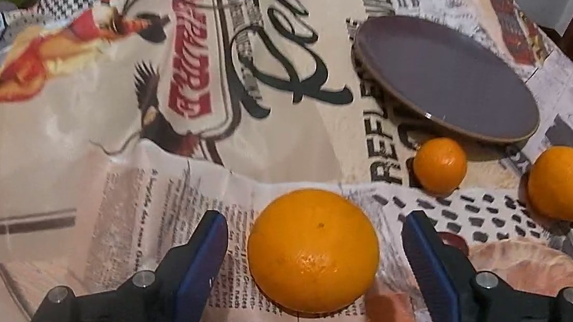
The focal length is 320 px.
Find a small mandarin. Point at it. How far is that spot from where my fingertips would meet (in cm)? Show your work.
Where the fingertips would meet: pixel (315, 216), depth ≈ 13.1 cm
Small mandarin: pixel (440, 165), depth ≈ 19.2 cm
Forward = object depth − fingertip depth = 19.2 − 13.1 = 6.1 cm
Right of the fingertips ≈ 7.9 cm
Down from the fingertips ≈ -1.4 cm
Distance = √(forward² + right² + down²) = √(6.1² + 7.9² + (-1.4)²) = 10.1 cm
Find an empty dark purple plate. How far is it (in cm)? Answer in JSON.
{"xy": [446, 77], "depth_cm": 29.0}
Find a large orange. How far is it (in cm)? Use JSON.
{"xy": [313, 256], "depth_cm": 12.6}
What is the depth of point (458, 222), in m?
0.189
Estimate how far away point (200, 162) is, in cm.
18.2
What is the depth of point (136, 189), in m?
0.150
